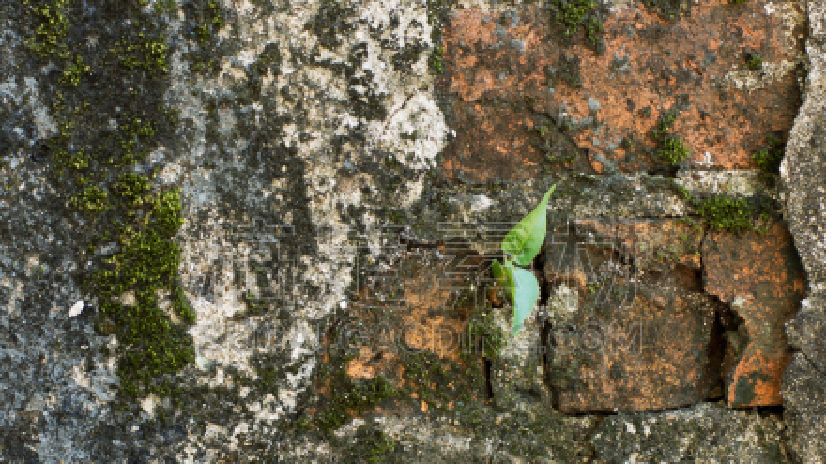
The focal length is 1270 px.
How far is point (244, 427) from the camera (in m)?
0.48
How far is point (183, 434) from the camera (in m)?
0.48
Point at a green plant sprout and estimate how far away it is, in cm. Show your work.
Position in the image: (520, 260)
Opposite edges: (513, 331), (550, 186)
Span in the image = sqrt((550 - 513)**2 + (331 - 186)**2) = 150 px
Actual span ~ 5.7 cm
Distance = focal length * actual span / span in the image = 1270 * 5.7 / 150 = 48.3 cm
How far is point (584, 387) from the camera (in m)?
0.49
